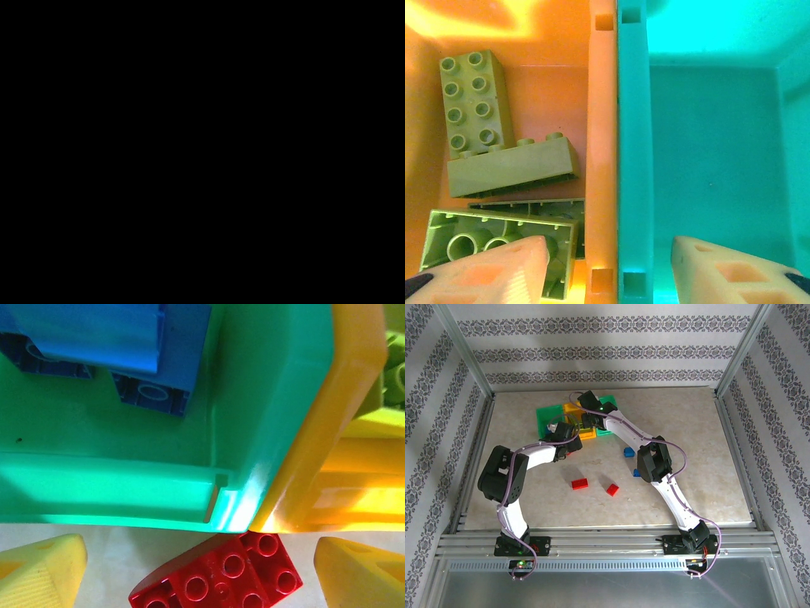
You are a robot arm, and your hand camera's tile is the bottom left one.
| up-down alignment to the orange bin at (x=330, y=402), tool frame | up 5.9 centimeters |
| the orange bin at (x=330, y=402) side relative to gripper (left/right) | right |
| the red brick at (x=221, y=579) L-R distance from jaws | right 0.8 centimeters |
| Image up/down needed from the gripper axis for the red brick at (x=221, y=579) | down |
